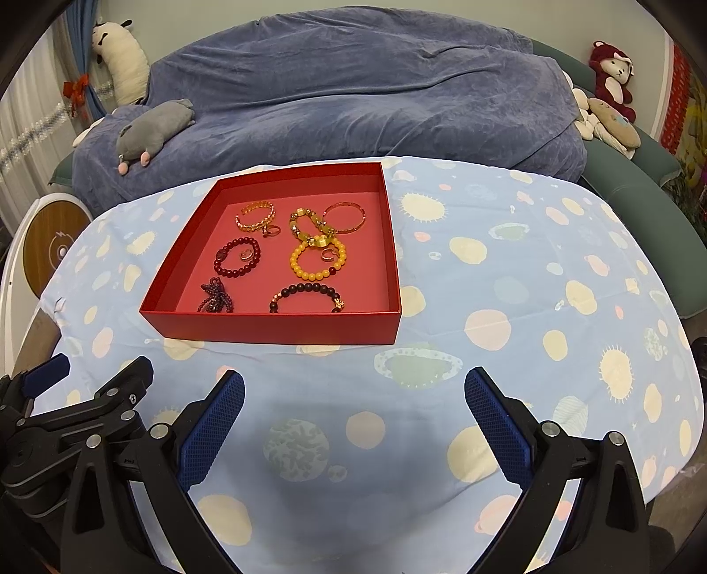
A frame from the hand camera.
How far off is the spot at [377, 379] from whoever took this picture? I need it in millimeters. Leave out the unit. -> 214
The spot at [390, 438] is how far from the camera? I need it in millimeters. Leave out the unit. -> 185
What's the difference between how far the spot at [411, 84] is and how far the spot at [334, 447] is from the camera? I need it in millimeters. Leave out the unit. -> 718
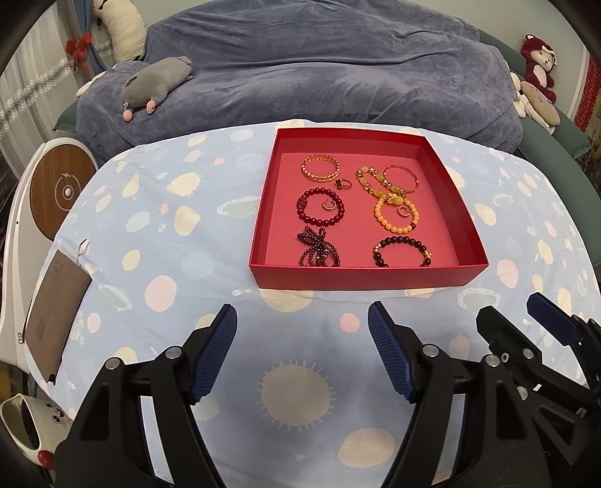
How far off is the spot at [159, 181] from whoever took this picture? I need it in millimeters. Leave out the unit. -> 342
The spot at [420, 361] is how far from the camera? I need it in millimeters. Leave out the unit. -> 68
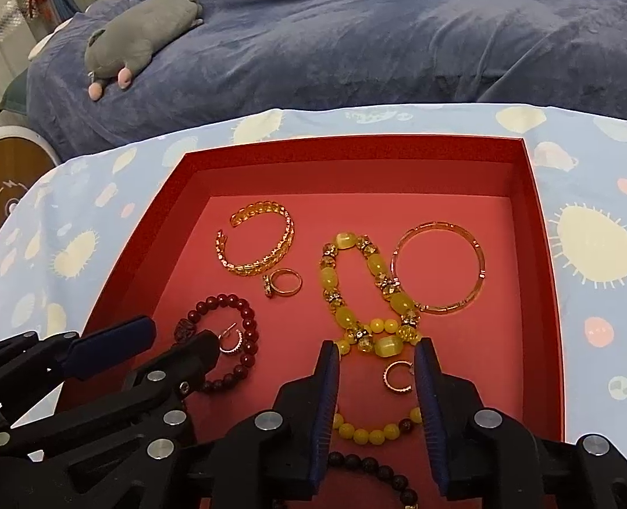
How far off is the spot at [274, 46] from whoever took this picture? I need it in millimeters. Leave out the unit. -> 689
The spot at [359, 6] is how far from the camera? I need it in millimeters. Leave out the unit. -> 680
